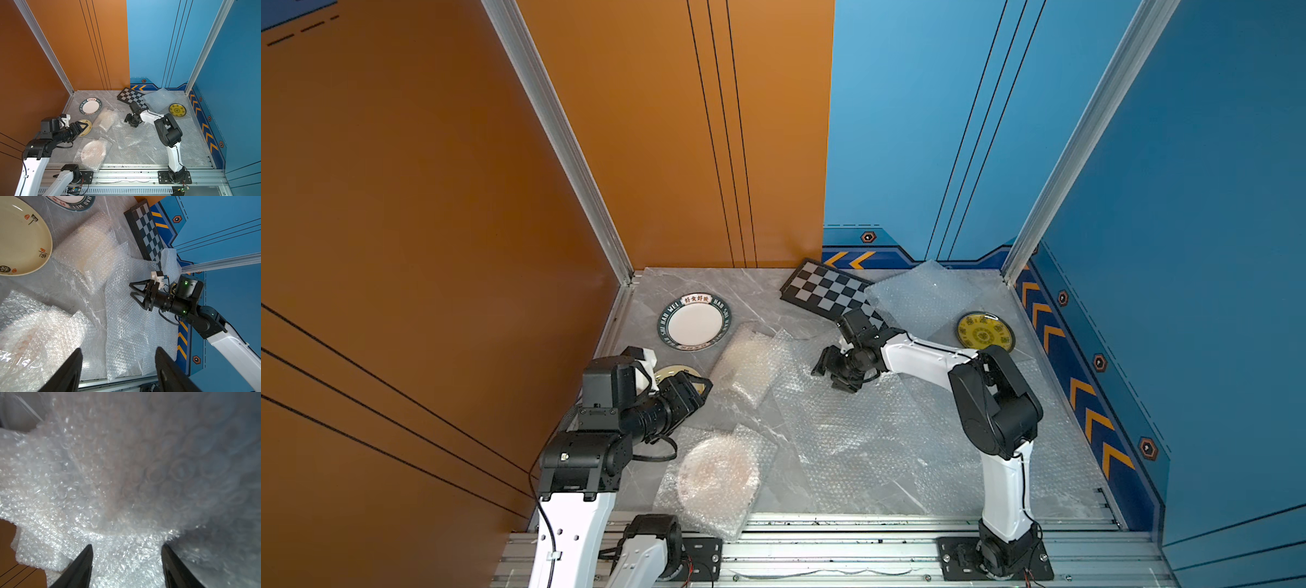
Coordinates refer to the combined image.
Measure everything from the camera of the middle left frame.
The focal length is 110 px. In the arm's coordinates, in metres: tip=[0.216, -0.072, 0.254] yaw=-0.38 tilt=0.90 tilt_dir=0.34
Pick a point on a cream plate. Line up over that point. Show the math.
Cream plate: pixel (2, 233)
Spot straight below the gripper: (53, 320)
Error right in the image ≈ -0.089 m
Error up in the image ≈ 0.164 m
Image right, in the arm's axes = (cos(yaw), sin(yaw)) = (cos(-0.38), sin(-0.38)) = (0.929, -0.371)
Image up, in the arm's axes = (-sin(yaw), cos(yaw)) = (0.371, 0.929)
Move = error right × image right + error up × image up = -0.089 × (0.929, -0.371) + 0.164 × (0.371, 0.929) = (-0.022, 0.185) m
Target = tip + move = (0.216, -0.072) + (-0.022, 0.185) = (0.194, 0.113) m
Distance to move = √((-0.022)² + 0.185²) = 0.186 m
Already lined up (within 0.02 m)? 0.186 ≥ 0.02, so no
